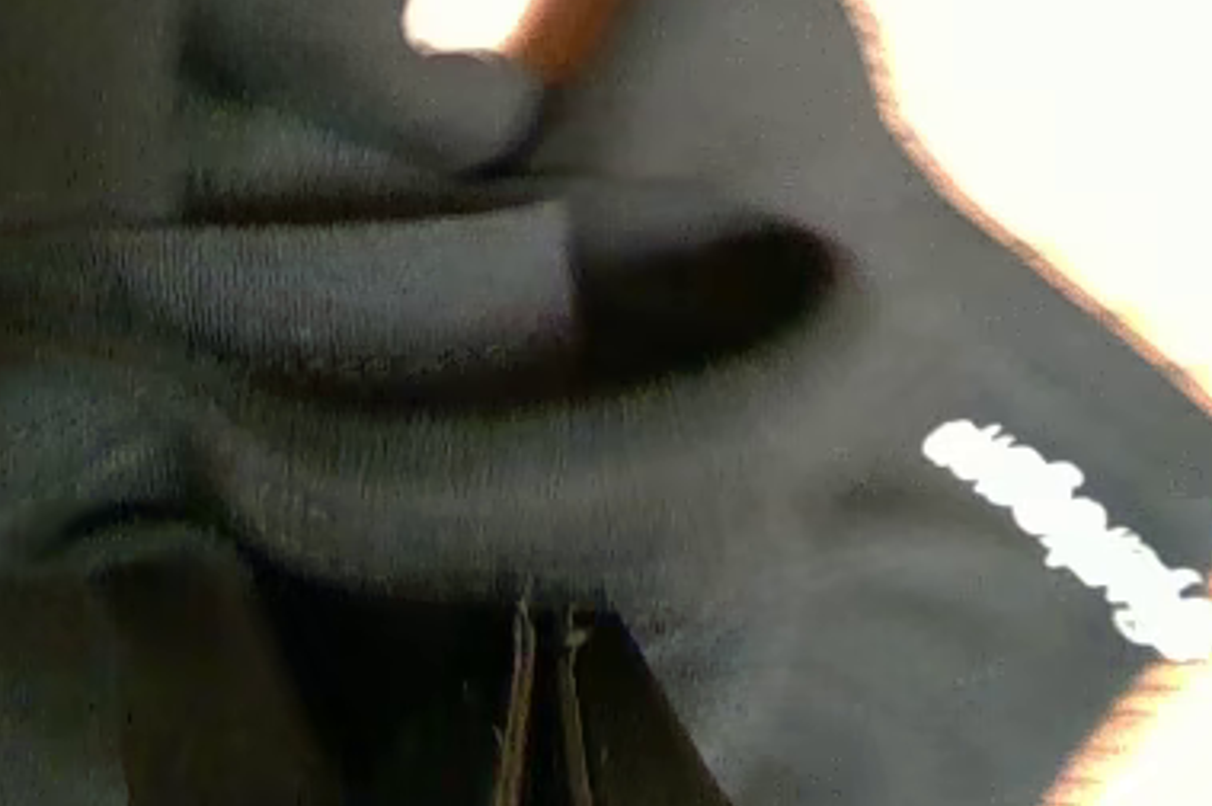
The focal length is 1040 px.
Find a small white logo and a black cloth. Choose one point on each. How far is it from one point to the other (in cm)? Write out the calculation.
Small white logo: at (1031, 484), depth ≈ 18.9 cm
Black cloth: at (148, 347), depth ≈ 13.1 cm
Difference in the image plane ≈ 14.2 cm
Depth difference = 18.9 - 13.1 = 5.8 cm
Straight-line distance = sqrt(difference in the image plane^2 + depth difference^2) = sqrt(14.2^2 + 5.8^2) = 15.3 cm
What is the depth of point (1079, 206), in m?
0.183
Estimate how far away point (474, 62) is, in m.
0.144
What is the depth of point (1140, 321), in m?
0.191
